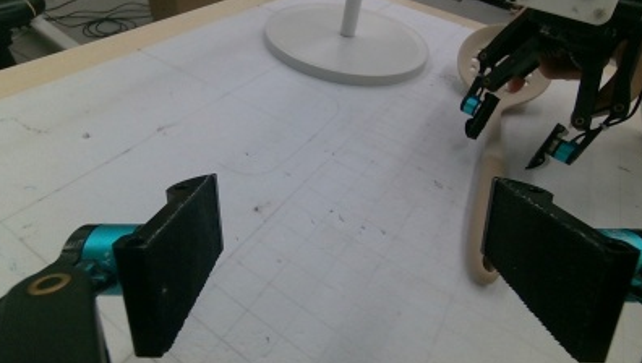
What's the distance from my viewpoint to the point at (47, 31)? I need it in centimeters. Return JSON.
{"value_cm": 144.8}

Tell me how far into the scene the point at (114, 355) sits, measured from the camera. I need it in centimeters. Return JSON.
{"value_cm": 17.0}

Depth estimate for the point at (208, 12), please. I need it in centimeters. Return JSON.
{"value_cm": 47.0}

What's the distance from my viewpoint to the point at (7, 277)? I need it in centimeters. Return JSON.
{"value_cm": 18.9}

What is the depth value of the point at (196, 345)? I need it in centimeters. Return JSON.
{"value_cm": 17.8}

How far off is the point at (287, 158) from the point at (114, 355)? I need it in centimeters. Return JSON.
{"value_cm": 17.2}

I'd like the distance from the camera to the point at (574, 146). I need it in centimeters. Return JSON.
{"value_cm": 26.3}

